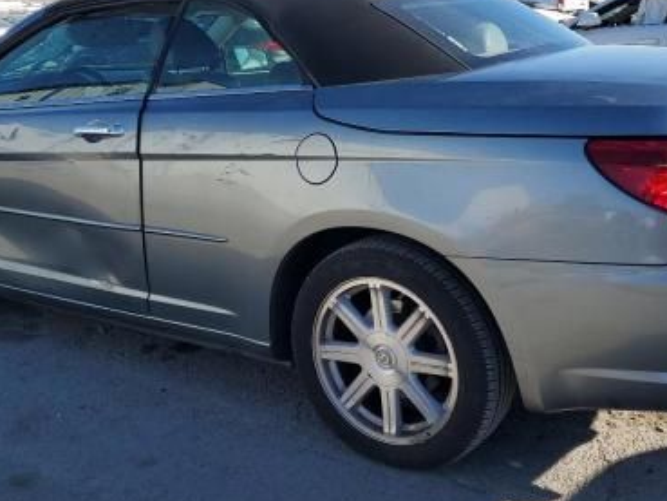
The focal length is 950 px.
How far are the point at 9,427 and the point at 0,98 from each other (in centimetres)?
147

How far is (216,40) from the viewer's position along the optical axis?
11.3ft

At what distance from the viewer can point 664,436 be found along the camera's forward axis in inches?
125

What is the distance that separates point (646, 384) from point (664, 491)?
18.3 inches

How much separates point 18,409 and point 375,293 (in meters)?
1.52

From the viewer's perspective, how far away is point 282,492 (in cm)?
294

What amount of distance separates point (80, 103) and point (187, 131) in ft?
2.12

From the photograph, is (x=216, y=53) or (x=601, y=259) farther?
(x=216, y=53)

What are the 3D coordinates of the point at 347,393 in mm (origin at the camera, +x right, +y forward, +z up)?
(47, 3100, -459)

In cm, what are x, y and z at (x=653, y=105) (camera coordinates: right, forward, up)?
(84, 249, 38)

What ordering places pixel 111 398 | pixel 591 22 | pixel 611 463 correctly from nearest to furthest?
pixel 611 463 → pixel 111 398 → pixel 591 22

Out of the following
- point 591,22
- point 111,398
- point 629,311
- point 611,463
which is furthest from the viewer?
point 591,22

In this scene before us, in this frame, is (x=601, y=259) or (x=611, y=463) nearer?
(x=601, y=259)

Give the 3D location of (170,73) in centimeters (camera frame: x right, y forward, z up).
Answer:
(-60, 349, 65)

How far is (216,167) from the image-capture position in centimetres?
321

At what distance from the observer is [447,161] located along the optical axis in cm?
270

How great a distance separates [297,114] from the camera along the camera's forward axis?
3023 mm

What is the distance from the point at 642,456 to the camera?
305 cm

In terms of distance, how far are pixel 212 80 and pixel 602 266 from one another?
1.58 meters

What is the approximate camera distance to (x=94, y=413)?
3.55 m

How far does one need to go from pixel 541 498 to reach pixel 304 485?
715 mm

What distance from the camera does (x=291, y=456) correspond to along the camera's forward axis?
316 cm

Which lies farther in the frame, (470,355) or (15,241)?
(15,241)
